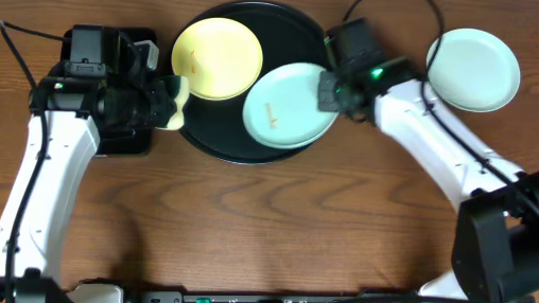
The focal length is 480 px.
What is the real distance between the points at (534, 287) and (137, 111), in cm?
50.4
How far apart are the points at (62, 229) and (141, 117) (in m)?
0.251
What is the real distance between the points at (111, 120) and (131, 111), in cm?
3.3
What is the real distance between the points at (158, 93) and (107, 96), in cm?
13.7
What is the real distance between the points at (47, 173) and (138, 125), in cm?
24.5
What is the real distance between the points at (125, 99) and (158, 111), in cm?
5.7
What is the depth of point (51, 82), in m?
0.544
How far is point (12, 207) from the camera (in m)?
0.447
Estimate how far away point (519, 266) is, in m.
0.453
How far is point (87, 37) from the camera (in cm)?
59.2
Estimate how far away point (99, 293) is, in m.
0.627
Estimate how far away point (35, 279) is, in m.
0.400
